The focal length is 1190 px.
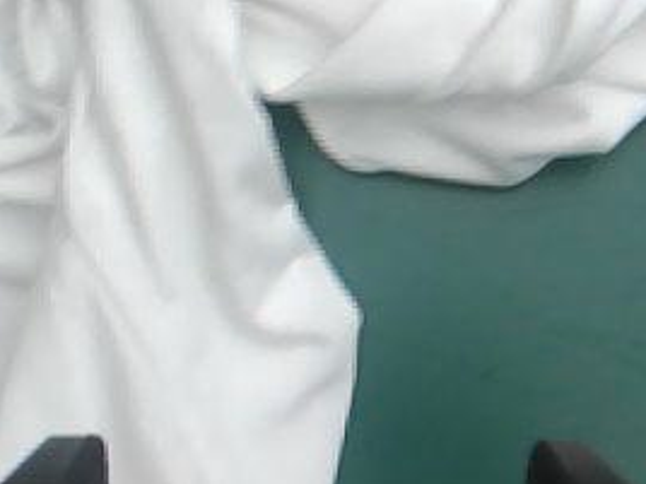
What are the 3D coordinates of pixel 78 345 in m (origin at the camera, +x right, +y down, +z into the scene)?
(-0.053, 0.023, 0.260)

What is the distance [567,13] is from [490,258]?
0.278 feet

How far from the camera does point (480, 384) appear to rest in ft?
1.03

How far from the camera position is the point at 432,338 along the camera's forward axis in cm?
31.8

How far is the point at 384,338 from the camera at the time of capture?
31.7 cm

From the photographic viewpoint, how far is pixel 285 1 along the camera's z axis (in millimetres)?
263

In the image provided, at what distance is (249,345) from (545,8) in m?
0.10

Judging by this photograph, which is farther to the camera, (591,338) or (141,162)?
(591,338)

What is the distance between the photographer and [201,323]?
27.0cm

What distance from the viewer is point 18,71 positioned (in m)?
0.28

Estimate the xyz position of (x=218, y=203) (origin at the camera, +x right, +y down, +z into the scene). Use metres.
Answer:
(-0.023, -0.008, 0.258)

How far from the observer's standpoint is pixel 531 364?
317mm

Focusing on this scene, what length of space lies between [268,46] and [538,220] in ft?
0.31

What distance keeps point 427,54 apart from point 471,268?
3.05 inches

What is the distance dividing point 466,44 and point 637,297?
98 millimetres

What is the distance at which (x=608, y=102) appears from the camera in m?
0.29

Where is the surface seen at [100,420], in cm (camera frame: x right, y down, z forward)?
(-4.9, 3.9, 25.9)

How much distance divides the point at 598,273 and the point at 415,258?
1.93 inches

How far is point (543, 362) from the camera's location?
31.6 centimetres

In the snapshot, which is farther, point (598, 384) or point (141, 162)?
point (598, 384)
